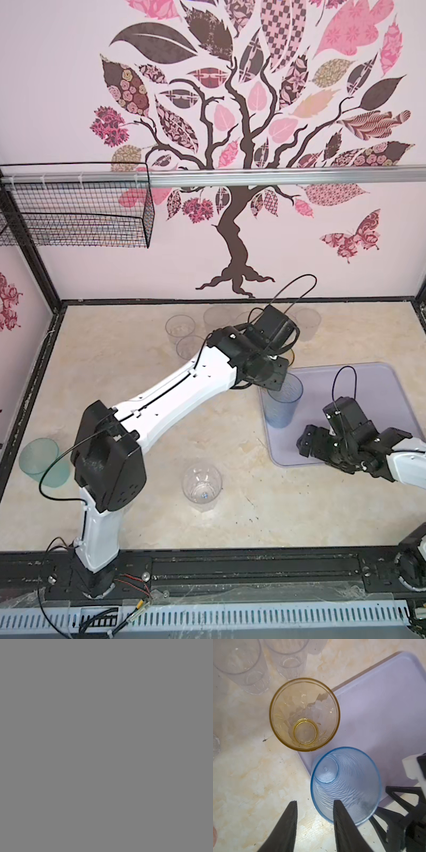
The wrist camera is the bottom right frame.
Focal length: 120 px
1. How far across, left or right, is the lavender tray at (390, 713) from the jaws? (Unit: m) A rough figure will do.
0.20 m to the right
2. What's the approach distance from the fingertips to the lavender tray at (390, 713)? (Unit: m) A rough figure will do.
about 0.23 m
